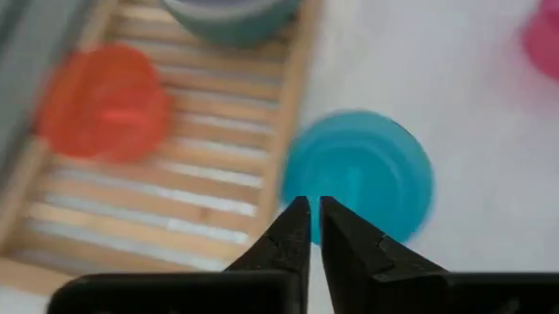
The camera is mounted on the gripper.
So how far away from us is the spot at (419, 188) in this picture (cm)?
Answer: 25.8 centimetres
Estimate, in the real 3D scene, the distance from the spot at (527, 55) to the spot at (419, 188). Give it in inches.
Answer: 8.1 inches
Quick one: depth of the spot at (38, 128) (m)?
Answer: 0.333 metres
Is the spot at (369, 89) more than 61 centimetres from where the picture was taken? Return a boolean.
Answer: False
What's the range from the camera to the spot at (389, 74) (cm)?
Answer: 33.4 centimetres
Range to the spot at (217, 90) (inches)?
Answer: 13.3 inches
